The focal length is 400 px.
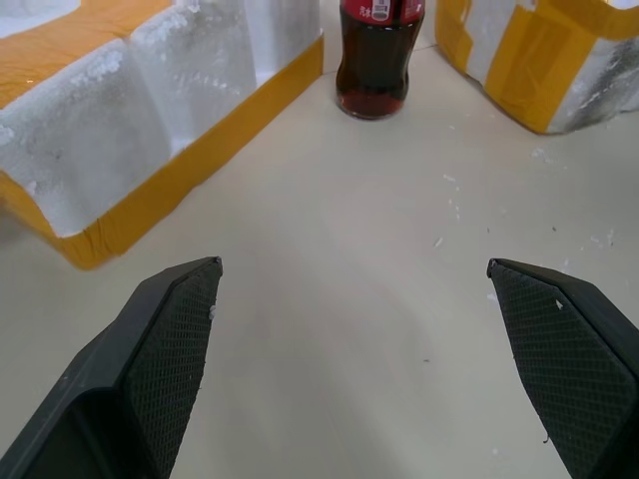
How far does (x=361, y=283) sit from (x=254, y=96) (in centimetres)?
15.0

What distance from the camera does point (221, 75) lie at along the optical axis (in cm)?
23.9

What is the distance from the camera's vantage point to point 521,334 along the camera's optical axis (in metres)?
0.088

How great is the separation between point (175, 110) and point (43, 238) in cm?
10.6

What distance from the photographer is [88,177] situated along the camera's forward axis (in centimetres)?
19.4

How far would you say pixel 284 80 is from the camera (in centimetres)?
28.6

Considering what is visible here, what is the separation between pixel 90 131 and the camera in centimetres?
18.6

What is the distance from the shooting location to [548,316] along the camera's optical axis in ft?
0.254

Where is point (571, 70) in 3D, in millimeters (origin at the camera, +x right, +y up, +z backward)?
(159, 108, -247)

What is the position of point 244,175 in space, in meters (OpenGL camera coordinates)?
(-0.050, 0.043, -0.262)

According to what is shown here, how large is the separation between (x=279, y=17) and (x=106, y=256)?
187 millimetres

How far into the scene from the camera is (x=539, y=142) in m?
0.276

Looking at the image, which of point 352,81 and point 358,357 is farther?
point 352,81

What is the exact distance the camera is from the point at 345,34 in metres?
0.263

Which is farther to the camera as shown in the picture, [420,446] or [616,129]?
[616,129]

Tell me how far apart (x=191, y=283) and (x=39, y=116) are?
13.9cm

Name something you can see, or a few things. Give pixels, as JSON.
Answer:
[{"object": "loose bottle", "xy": [377, 55]}]

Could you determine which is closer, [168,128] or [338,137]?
[168,128]
